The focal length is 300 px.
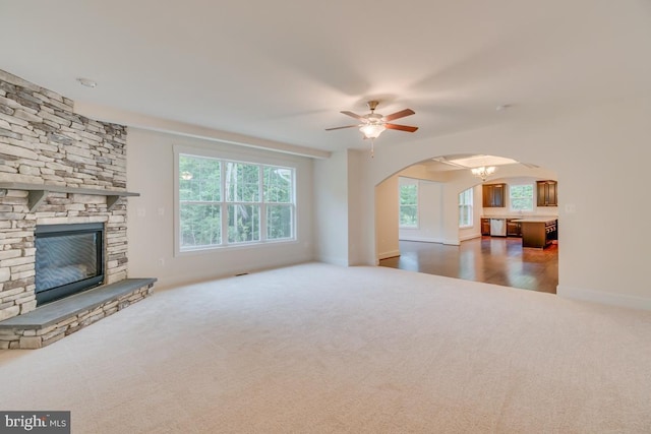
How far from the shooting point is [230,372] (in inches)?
92.7

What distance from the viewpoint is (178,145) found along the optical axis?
5.11 metres

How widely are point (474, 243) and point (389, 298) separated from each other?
24.5 feet

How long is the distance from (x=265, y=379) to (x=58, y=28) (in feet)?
9.93

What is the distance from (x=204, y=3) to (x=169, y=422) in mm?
2622

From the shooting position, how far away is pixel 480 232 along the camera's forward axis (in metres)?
12.7

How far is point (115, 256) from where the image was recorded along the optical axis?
4.35m

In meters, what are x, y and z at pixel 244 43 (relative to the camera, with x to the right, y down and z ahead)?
(-0.65, -1.40, 2.45)

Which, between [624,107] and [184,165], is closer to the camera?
[624,107]

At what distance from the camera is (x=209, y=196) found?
5.64 m

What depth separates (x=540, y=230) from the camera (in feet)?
29.9

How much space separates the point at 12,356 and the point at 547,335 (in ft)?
16.0

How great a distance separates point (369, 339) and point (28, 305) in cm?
348

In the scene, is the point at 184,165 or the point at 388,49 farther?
the point at 184,165

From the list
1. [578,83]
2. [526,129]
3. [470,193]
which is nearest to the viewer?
[578,83]

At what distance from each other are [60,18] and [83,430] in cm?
269

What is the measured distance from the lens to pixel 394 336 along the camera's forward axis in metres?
2.99

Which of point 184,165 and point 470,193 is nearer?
point 184,165

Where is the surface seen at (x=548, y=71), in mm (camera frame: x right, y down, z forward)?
(2158, -1406, 2936)

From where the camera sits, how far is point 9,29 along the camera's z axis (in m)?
2.26

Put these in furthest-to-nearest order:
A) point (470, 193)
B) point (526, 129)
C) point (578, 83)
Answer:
point (470, 193), point (526, 129), point (578, 83)

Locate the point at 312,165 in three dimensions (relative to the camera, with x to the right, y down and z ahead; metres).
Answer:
(-0.31, -1.25, 7.29)

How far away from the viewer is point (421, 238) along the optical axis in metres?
11.0
